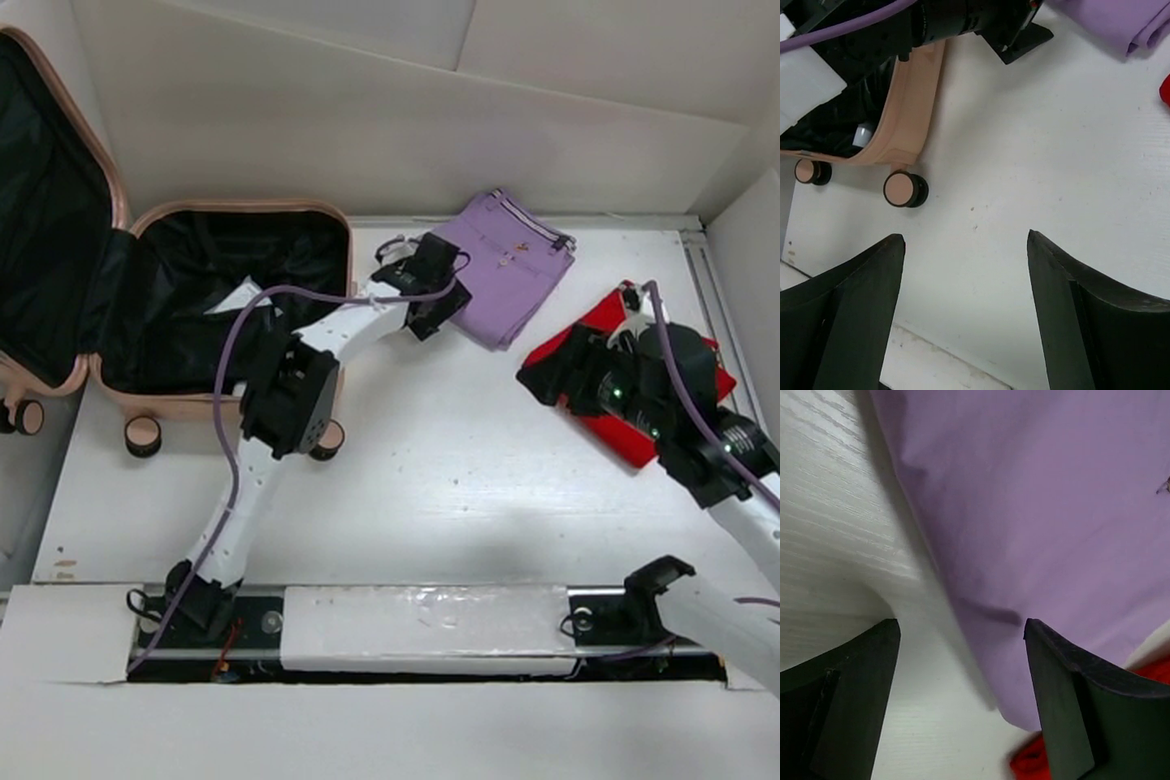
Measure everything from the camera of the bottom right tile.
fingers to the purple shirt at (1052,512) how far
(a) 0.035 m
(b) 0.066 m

(b)

